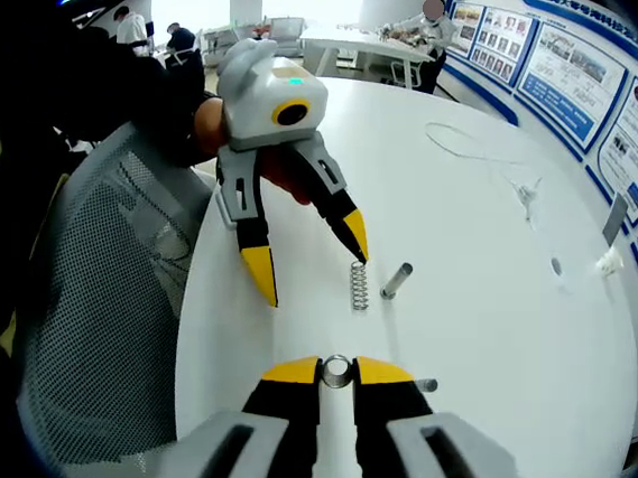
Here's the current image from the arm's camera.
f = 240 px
depth from camera for point <508, 310>
Use centimetres.
Answer: Roughly 22.9 cm
depth from camera for point <297, 289>
Use centimetres.
Answer: Roughly 24.2 cm
depth from camera for point <324, 150>
Use centimetres.
Answer: Roughly 20.9 cm
depth from camera for point <345, 91>
Use centimetres.
Answer: Roughly 57.4 cm
